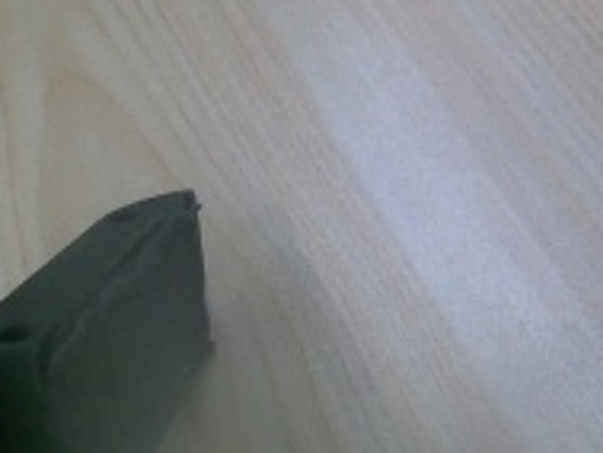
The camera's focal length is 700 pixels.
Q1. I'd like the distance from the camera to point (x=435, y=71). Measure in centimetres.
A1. 12 centimetres

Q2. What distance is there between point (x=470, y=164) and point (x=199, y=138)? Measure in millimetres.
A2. 46 millimetres

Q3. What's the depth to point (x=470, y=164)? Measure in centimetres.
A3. 11 centimetres

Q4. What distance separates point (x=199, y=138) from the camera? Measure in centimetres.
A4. 12 centimetres

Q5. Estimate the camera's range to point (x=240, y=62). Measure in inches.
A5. 5 inches

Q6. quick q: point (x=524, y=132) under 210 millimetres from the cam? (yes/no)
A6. yes

